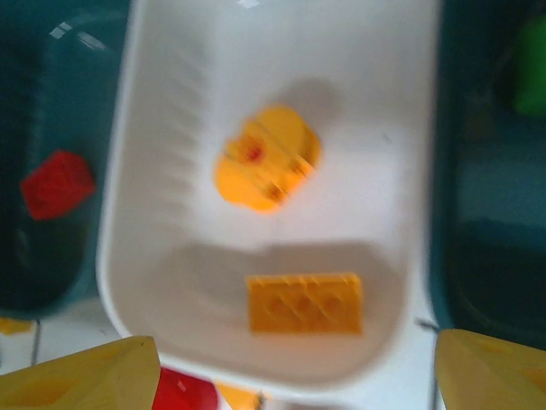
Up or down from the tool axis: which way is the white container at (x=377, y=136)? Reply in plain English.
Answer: In the gripper's own frame, the vertical direction toward the white container at (x=377, y=136) is up.
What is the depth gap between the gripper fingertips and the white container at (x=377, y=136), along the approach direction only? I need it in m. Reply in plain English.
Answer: For the fingertips to be even with the white container at (x=377, y=136), the arm must advance 0.144 m.
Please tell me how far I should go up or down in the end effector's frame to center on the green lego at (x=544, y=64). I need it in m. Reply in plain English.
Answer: The gripper's vertical error to the green lego at (x=544, y=64), expressed in its own frame, is 0.065 m up.
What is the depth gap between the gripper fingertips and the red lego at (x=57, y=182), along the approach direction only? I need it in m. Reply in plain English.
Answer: For the fingertips to be even with the red lego at (x=57, y=182), the arm must advance 0.179 m.
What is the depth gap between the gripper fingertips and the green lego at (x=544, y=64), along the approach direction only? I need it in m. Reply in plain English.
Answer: For the fingertips to be even with the green lego at (x=544, y=64), the arm must advance 0.100 m.
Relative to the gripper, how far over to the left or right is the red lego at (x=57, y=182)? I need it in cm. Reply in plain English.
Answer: Compared with the fingertips, the red lego at (x=57, y=182) sits off to the side by 17.3 cm to the left.
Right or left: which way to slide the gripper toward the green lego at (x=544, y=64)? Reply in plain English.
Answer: Aligning the TCP with the green lego at (x=544, y=64) requires a shift to the right.
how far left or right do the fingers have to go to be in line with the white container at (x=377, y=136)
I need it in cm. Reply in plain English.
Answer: The arm's lateral step to align the jaws with the white container at (x=377, y=136) is 5.1 cm to the right.
